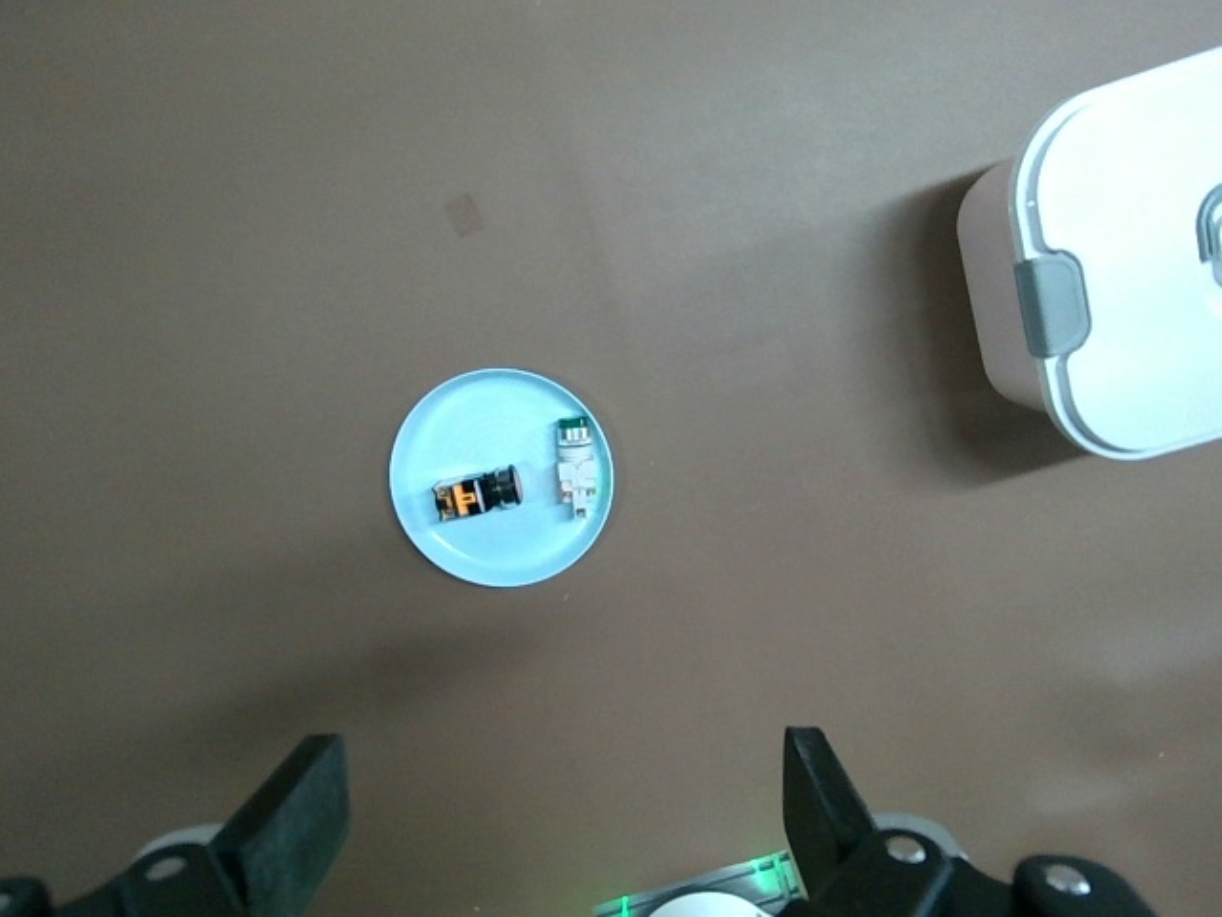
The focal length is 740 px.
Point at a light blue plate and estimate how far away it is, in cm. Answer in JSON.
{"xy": [501, 411], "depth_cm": 61.7}
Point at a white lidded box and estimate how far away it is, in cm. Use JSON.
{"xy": [1127, 270], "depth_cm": 46.3}
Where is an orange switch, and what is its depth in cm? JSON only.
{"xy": [476, 497], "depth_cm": 61.5}
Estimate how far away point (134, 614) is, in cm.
63.9
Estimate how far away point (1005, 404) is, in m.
0.633
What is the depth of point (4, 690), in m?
0.647
